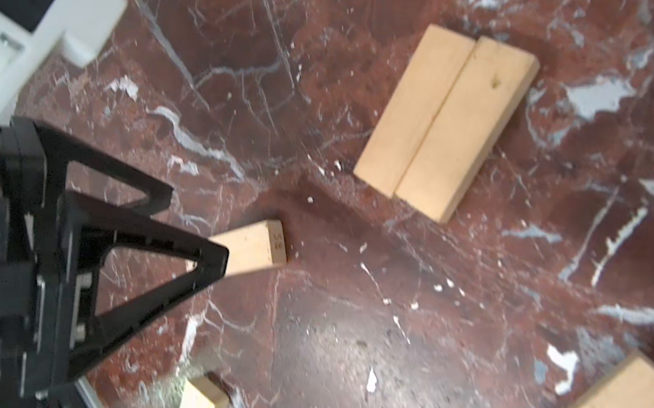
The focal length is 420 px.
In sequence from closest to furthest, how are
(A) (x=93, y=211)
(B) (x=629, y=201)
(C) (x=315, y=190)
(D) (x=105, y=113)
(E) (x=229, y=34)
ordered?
(A) (x=93, y=211), (B) (x=629, y=201), (C) (x=315, y=190), (E) (x=229, y=34), (D) (x=105, y=113)

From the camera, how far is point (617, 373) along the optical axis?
0.520ft

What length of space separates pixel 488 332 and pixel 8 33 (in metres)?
0.218

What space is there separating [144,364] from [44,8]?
26.2cm

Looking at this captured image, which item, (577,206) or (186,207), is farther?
(186,207)

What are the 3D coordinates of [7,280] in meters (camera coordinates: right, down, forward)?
(-0.105, 0.023, 0.130)

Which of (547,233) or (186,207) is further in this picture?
(186,207)

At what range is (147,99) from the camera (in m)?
0.338

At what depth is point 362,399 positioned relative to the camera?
22.3 centimetres

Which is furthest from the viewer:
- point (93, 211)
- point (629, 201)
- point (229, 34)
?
point (229, 34)

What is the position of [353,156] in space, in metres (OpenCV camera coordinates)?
(0.013, -0.024, 0.234)

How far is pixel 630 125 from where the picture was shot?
0.171 m

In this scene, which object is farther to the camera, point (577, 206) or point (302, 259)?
point (302, 259)

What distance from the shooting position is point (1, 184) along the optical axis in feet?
0.494

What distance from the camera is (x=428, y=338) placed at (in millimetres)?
207

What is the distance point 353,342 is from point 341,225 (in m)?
0.059

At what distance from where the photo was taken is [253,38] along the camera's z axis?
0.279 meters

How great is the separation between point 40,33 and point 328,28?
0.154m

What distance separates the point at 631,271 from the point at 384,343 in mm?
109

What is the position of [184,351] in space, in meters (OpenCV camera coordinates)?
(-0.105, 0.100, 0.298)

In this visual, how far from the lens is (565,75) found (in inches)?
7.21

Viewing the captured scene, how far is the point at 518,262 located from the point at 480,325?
0.105ft

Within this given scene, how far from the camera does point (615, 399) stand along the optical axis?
158 mm
